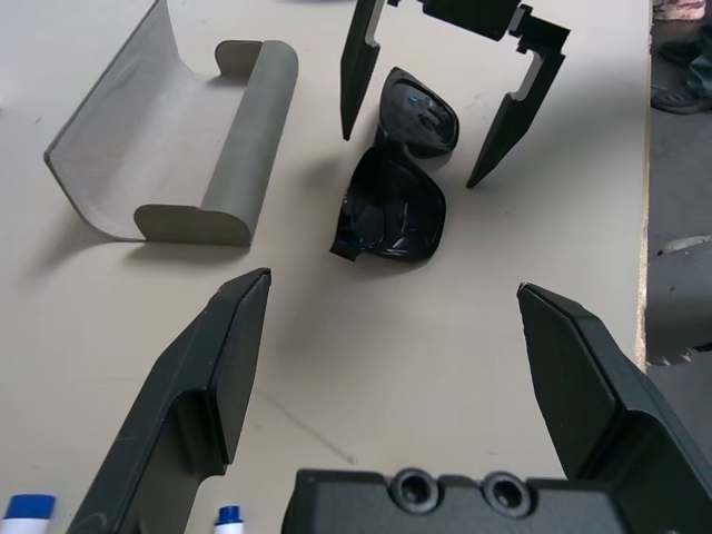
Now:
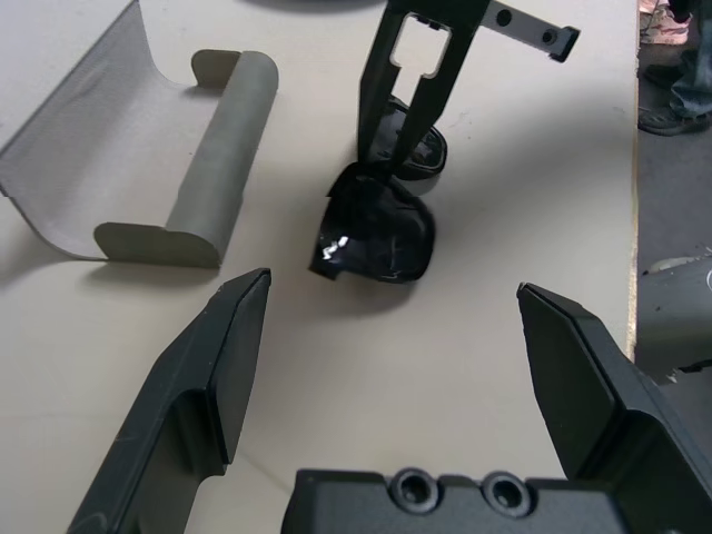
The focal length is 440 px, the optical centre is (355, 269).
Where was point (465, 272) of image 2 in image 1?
[483, 245]
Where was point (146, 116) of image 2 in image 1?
[174, 106]
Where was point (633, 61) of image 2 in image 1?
[646, 38]
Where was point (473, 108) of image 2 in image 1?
[487, 90]
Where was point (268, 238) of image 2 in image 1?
[295, 218]
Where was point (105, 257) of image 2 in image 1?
[143, 238]
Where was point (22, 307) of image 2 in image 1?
[73, 285]
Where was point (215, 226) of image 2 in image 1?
[246, 205]
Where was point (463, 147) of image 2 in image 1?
[478, 127]
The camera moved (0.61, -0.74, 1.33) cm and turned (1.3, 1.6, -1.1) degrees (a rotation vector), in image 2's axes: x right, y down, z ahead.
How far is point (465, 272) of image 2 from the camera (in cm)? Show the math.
Match in image 1: (483, 245)
Lens distortion: small
With the camera's turn undone = (483, 245) rotated by (-1.3, -1.6, 1.1) degrees = (470, 257)
Parallax in y = 257 - 272 = -15 px
Pixels from centre = 257 - 269 = -12 px
Depth = (focal length × move down - pixels from centre × move ahead) / parallax = (440 × (-0.74) - (-12) × 1.33) / (-15) = (-325.6 - (-15.96)) / (-15) = -309.64 / (-15) = 20.6 cm
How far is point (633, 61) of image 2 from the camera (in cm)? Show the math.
Match in image 1: (646, 38)
Lens distortion: small
With the camera's turn undone = (646, 38) rotated by (-1.3, -1.6, 1.1) degrees = (630, 60)
Parallax in x = 630 - 633 = -3 px, too small to triangulate
Depth ≈ 33.2 cm
